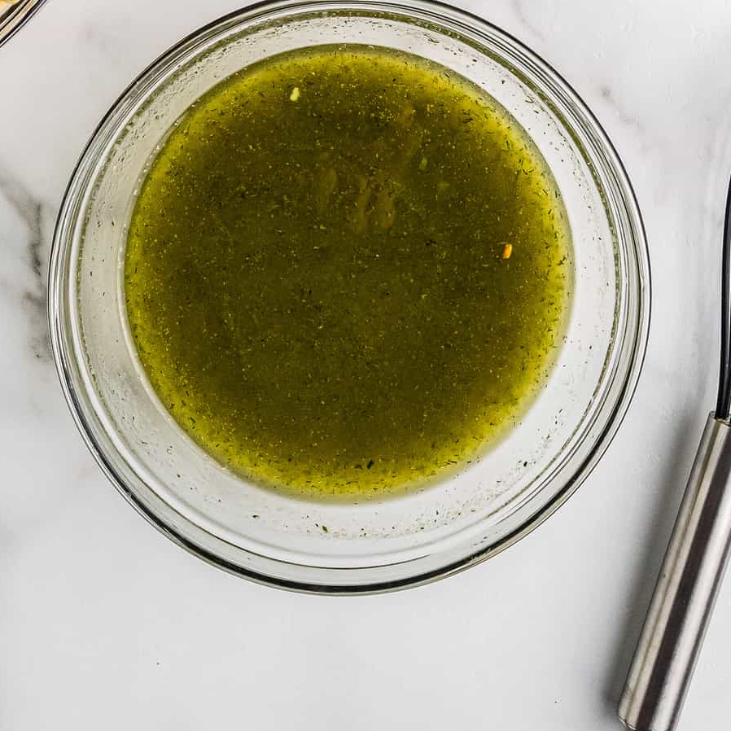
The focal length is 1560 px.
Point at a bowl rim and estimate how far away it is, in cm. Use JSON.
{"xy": [608, 190], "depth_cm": 41.8}
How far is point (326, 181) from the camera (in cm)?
40.4
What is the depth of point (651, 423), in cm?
43.5
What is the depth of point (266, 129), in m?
0.411
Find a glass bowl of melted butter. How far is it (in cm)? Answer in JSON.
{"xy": [347, 291], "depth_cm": 40.3}
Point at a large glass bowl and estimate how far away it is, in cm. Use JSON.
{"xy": [387, 522], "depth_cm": 42.3}
